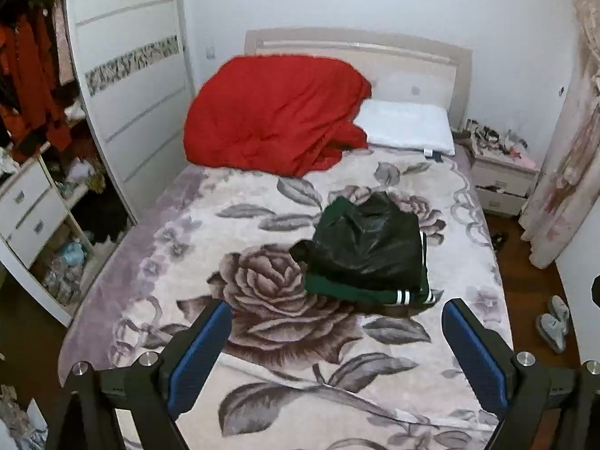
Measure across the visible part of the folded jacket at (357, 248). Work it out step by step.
Actual size: about 26.0 cm
Edge pixels: (352, 202), (365, 311)
Apparent size = sqrt((365 - 352)^2 + (311 - 202)^2) = 110 px
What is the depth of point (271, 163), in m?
0.991
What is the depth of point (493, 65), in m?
1.085
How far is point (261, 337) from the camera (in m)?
0.556
